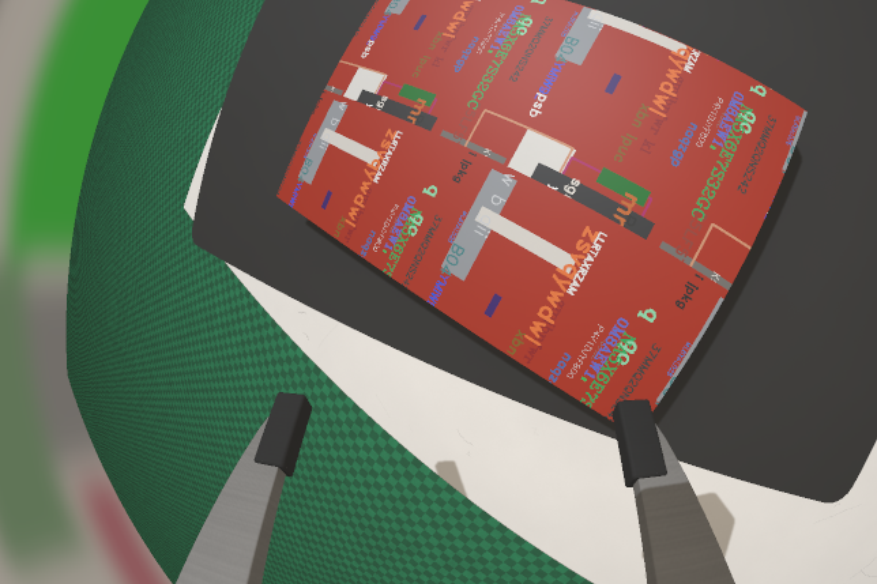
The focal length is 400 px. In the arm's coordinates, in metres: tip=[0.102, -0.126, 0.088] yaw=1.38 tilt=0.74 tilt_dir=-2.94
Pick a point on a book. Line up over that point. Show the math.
Book: at (545, 176)
Spot straight below the gripper: (518, 362)
Error right in the picture ≈ 0.016 m
Error up in the picture ≈ 0.075 m
Picture right, in the arm's axes = (cos(yaw), sin(yaw)) = (cos(1.38), sin(1.38)) = (0.190, 0.982)
Picture up, in the arm's axes = (-sin(yaw), cos(yaw)) = (-0.982, 0.190)
Move = error right · picture right + error up · picture up = 0.016 · (0.190, 0.982) + 0.075 · (-0.982, 0.190) = (-0.071, 0.030) m
Goal = tip + move = (0.102, -0.126) + (-0.071, 0.030) = (0.031, -0.096) m
Distance to move = √((-0.071)² + 0.030²) = 0.077 m
Lined up to begin with (within 0.02 m)? 0.077 ≥ 0.02, so no
